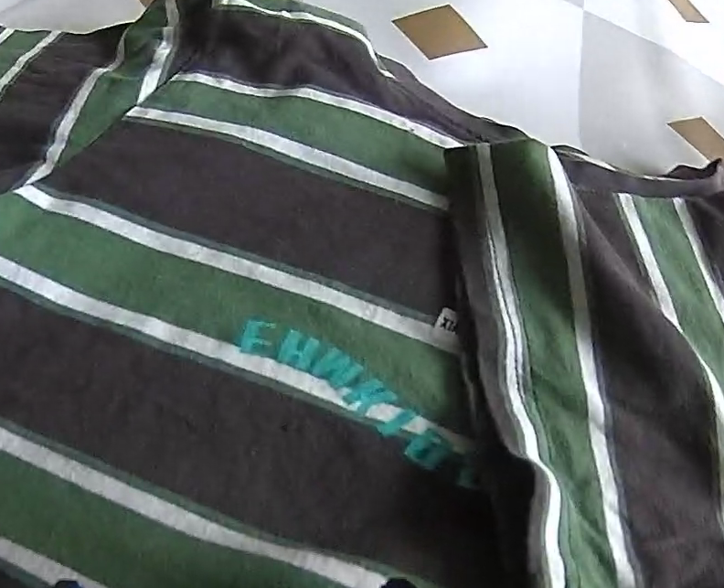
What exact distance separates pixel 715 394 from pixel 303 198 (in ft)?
0.519

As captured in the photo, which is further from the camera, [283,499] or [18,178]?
[18,178]

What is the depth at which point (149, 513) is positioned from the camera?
176 mm

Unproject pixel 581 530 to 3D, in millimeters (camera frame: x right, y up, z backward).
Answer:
(67, -65, -184)

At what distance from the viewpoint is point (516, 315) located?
0.729 feet

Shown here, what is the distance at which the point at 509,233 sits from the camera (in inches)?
9.25

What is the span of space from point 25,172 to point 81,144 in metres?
0.024

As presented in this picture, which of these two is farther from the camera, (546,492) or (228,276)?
(228,276)

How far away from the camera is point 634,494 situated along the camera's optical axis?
195 millimetres

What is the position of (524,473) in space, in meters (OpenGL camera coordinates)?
(0.047, -0.048, -0.184)

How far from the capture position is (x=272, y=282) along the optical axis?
22.2 centimetres

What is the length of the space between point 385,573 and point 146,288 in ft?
0.387

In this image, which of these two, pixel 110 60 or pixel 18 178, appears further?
pixel 110 60

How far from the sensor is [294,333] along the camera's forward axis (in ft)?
0.699

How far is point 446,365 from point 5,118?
0.671ft

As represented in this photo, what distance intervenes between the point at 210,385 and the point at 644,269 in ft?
0.538

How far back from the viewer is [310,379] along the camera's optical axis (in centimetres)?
20.5

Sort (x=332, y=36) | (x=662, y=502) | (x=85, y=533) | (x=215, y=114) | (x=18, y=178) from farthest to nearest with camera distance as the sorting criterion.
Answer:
1. (x=332, y=36)
2. (x=215, y=114)
3. (x=18, y=178)
4. (x=662, y=502)
5. (x=85, y=533)

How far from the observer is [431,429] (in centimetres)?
20.0

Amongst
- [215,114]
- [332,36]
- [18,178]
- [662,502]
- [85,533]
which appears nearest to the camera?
[85,533]

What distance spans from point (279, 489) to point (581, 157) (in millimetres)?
188

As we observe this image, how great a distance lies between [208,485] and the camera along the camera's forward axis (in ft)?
0.601

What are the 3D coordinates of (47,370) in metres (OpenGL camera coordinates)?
(-0.098, -0.022, -0.197)
